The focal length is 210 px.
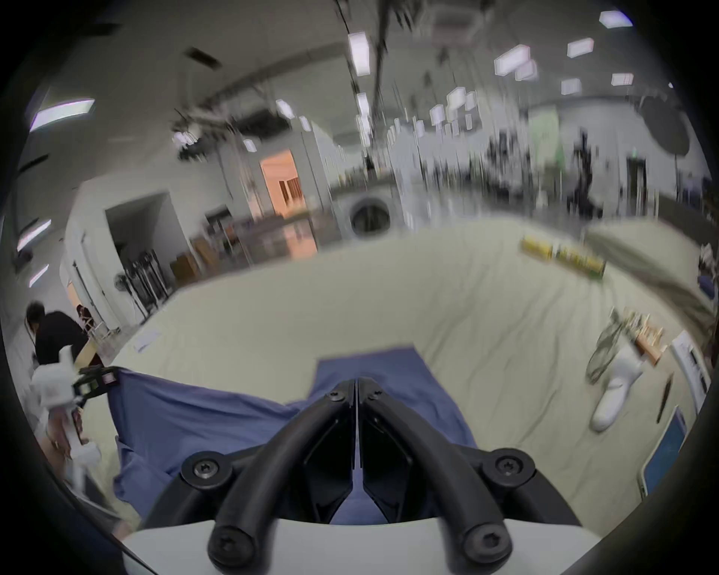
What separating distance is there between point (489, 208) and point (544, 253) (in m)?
3.620

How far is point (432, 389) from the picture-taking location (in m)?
0.250

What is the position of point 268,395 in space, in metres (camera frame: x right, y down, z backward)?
(-0.155, 0.182, -0.309)

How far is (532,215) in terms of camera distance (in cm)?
248.1

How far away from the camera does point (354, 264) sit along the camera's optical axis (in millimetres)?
692

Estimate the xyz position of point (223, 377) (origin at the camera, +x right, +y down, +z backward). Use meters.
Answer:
(-0.287, 0.188, -0.361)

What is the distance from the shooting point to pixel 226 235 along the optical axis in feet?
16.707

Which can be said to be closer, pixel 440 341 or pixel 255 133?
pixel 440 341

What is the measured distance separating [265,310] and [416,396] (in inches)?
18.50

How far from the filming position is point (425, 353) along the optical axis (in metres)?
0.319

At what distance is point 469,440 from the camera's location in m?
0.182

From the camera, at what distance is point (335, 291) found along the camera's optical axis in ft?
1.844

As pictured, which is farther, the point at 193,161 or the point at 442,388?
the point at 193,161

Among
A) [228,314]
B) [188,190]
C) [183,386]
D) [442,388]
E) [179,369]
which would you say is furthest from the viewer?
[188,190]

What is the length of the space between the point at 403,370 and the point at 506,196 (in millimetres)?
4837

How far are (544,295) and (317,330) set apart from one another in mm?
495

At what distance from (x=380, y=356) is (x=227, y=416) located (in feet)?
0.937

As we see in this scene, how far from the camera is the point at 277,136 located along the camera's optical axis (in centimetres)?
523.7

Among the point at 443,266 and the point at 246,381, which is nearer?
the point at 246,381

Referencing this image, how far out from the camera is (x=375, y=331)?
0.393m

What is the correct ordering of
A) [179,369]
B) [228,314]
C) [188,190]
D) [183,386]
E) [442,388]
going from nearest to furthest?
[442,388] < [183,386] < [179,369] < [228,314] < [188,190]

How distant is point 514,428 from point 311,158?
7.058m

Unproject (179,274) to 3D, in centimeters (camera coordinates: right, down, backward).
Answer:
(-472.8, -36.1, -425.7)
